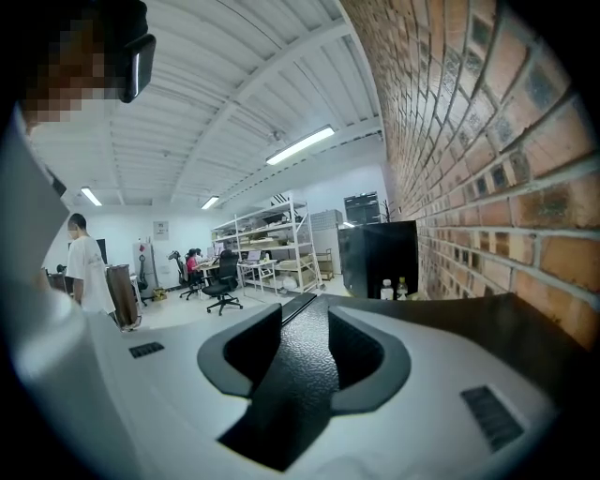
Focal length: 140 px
Estimate the camera's range to pixel 359,282. Round it. Reply in plain English.
Answer:
Pixel 359,282 sits about 0.8m away.
How far away from the viewer does pixel 241,137 sit? Round it. Reply in plain English.
Answer:
Maybe 2.0m.
Depth to pixel 211,243, please. Round it. Reply in plain English.
Answer:
I'd say 4.3m.
Who's farther from the camera here, pixel 284,293 or pixel 356,329? Reply in plain English.
Answer:
Pixel 284,293 lies farther out.
